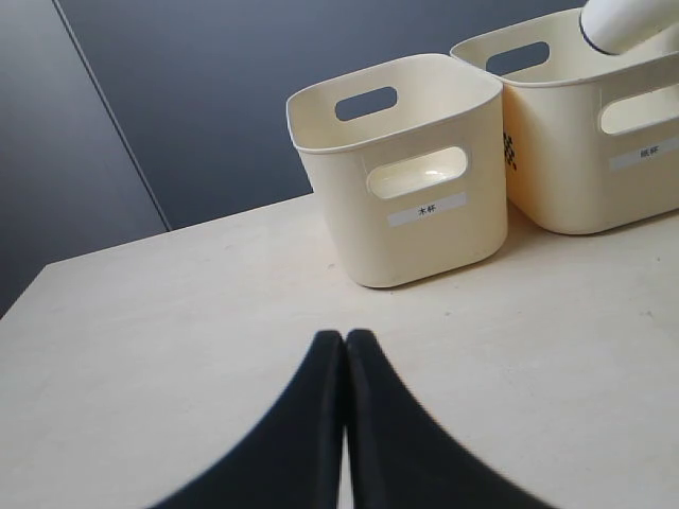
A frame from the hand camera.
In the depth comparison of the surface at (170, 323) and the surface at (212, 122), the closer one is the surface at (170, 323).
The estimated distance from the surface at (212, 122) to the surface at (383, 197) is 67.8cm.
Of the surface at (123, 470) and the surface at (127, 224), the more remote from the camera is the surface at (127, 224).
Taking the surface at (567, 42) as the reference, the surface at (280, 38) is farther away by 34.1cm.
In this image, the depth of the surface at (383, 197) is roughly 43.9cm.
